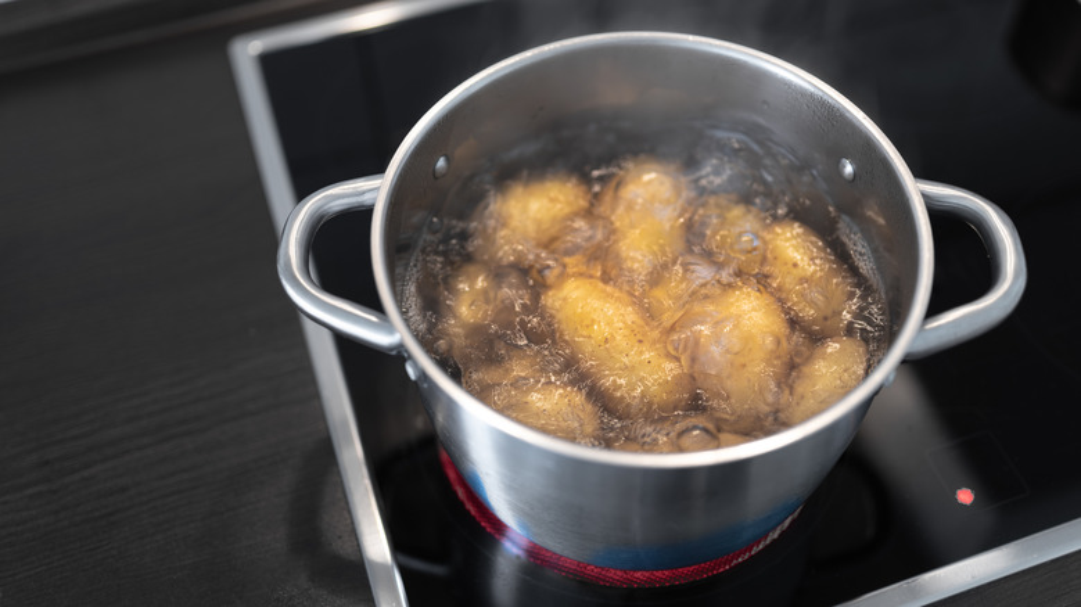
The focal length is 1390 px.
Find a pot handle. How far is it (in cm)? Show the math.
Position in the image: (999, 264)
Endpoints: (963, 341), (983, 198)
Span in pixels = √((983 − 963)² + (341 − 198)²) = 144 px
Real span ≈ 5.9 cm
Distance from the camera = focal length × real span / span in pixels = 1390 × 5.9 / 144 = 57.0 cm
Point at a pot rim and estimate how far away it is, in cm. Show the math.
Position in the image: (621, 456)
Endpoints: (372, 223), (929, 298)
Span in pixels = √((929 − 372)² + (298 − 223)²) = 562 px
Real span ≈ 21.4 cm
Distance from the camera = focal length × real span / span in pixels = 1390 × 21.4 / 562 = 52.9 cm
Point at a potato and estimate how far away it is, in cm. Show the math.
Position in the image: (617, 348)
Endpoints: (559, 283), (674, 412)
Span in pixels = √((674 − 559)² + (412 − 283)²) = 173 px
Real span ≈ 7.9 cm
Distance from the camera = focal length × real span / span in pixels = 1390 × 7.9 / 173 = 63.5 cm
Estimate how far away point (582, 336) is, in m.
0.642
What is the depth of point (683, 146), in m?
0.722
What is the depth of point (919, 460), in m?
0.665
